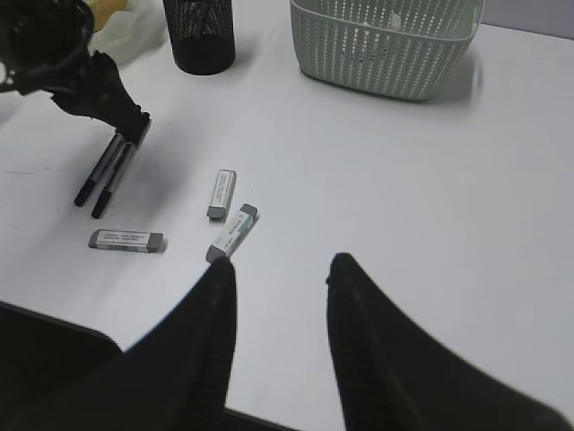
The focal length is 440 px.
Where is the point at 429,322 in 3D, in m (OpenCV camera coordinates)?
(0.108, 0.095, 0.341)

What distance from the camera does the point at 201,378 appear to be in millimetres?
74

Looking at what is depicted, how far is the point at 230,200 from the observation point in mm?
408

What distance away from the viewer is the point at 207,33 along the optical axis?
48.8 cm

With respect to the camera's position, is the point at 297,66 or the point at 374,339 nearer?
the point at 374,339

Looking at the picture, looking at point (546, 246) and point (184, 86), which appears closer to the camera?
point (546, 246)

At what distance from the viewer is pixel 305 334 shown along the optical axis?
0.332 metres

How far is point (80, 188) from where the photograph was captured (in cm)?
41.0

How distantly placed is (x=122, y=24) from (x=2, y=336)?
1.212 feet

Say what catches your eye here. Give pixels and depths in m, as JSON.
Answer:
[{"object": "black pen holder", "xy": [199, 30], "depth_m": 0.483}]

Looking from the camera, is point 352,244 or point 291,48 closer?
point 352,244

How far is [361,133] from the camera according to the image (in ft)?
1.535

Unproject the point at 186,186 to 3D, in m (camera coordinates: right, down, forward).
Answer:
(-0.096, -0.012, 0.416)

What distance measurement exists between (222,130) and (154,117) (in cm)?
7.6

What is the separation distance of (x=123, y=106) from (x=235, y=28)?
0.879ft

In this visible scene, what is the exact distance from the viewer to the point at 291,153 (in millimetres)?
446

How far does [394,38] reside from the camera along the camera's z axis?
436 mm

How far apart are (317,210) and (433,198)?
112mm
